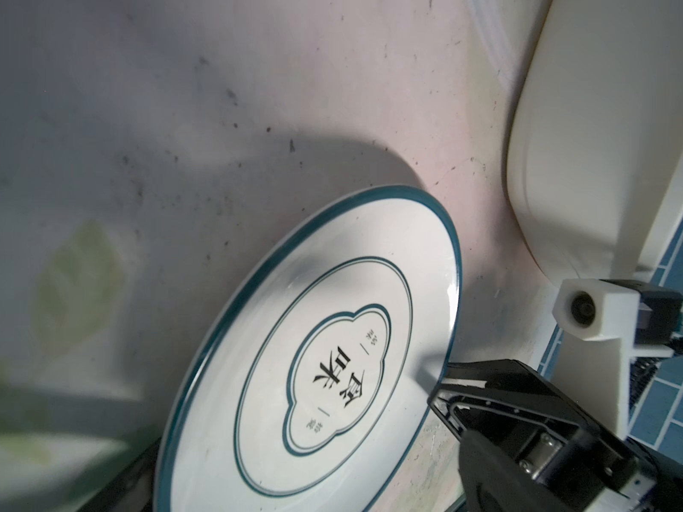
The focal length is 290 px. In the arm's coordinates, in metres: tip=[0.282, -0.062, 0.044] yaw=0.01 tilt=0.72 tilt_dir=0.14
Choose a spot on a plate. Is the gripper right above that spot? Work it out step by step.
Plate: pixel (301, 408)
Spot straight below the gripper: (277, 392)
Offset right in the picture: about 0.012 m
Offset up in the picture: about -0.017 m
Picture right, in the arm's axes = (cos(yaw), sin(yaw)) = (cos(0.01), sin(0.01)) = (1.000, 0.010)
Picture up, in the arm's axes = (-sin(yaw), cos(yaw)) = (-0.010, 1.000)
Move = offset right * picture right + offset up * picture up = 0.012 * (1.000, 0.010) + (-0.017) * (-0.010, 1.000) = (0.012, -0.017) m
Target = tip + move = (0.282, -0.062) + (0.012, -0.017) = (0.294, -0.079) m
Length of the move = sqrt(0.012^2 + (-0.017)^2) = 0.021 m
Lined up (within 0.02 m)? 0.021 >= 0.02, so no
